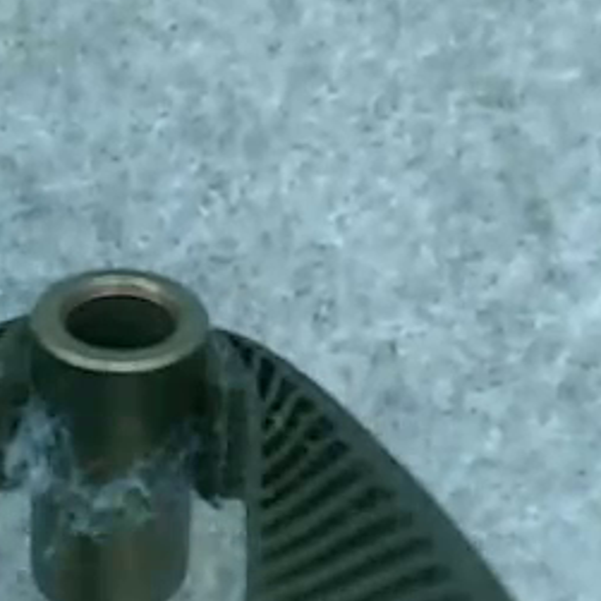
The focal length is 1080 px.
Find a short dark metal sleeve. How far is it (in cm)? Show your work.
Pixel: (94, 532)
Edges: (33, 441), (193, 449)
Size in the image = √((193 − 33)² + (449 − 441)²) = 160 px
Real size ≈ 1.7 cm
Distance from the camera = focal length × real size / size in the image = 1080 × 1.7 / 160 = 11.5 cm
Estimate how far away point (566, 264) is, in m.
0.137
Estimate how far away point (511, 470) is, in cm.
13.7
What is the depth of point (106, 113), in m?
0.144
